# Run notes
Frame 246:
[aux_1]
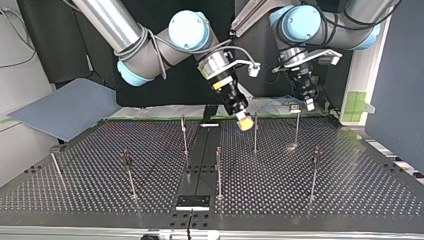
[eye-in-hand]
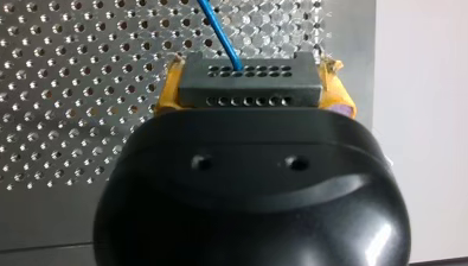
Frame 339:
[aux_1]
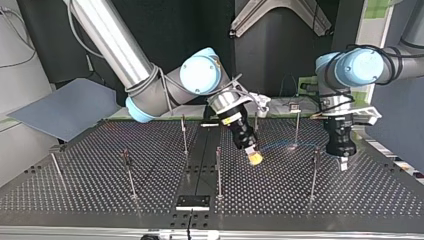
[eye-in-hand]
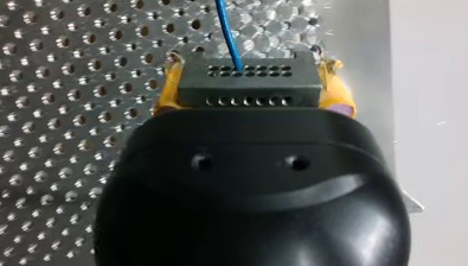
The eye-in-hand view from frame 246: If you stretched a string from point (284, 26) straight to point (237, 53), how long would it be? 55 millimetres
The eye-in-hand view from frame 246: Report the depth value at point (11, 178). 368 millimetres
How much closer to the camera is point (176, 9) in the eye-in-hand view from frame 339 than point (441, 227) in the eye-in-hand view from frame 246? 136 millimetres
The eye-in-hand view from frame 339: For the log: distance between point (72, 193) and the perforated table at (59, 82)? 91 millimetres
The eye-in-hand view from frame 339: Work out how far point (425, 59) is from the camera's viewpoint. 293 millimetres
